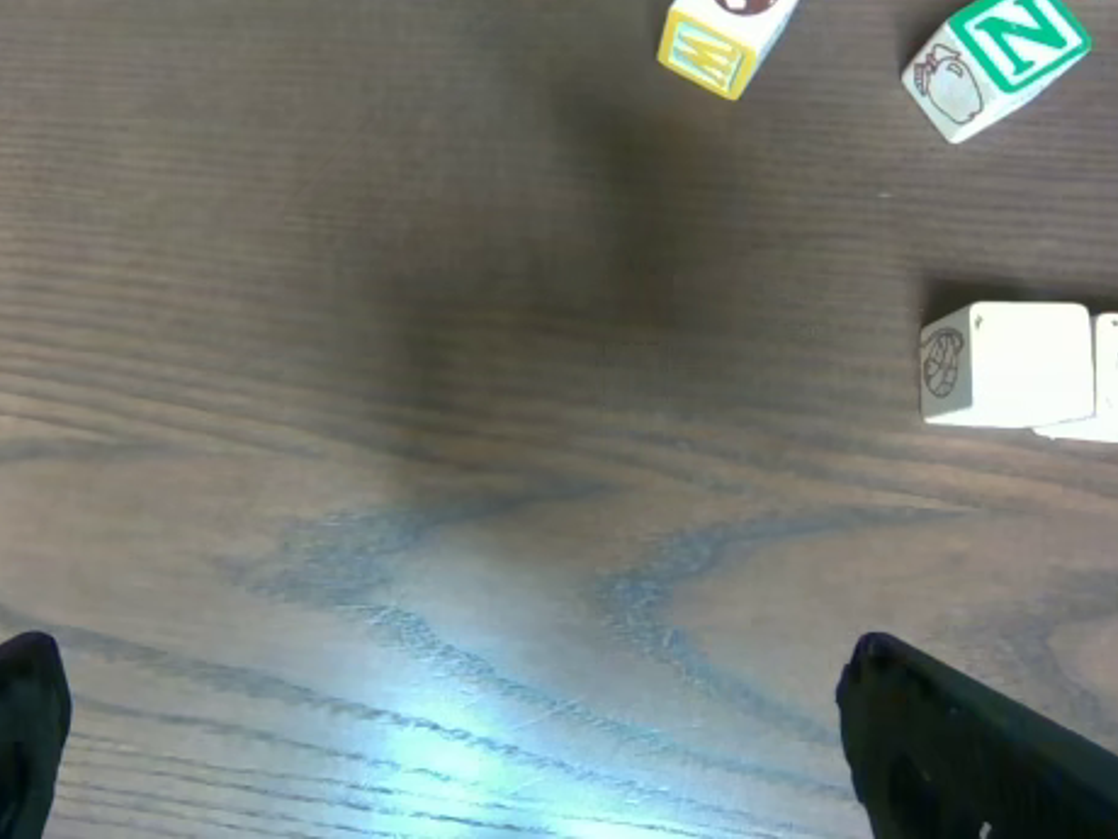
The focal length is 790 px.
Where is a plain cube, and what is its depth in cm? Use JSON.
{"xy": [1004, 351], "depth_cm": 20.7}
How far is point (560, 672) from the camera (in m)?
0.239
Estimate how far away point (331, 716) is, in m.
0.245
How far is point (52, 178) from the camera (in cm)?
28.3
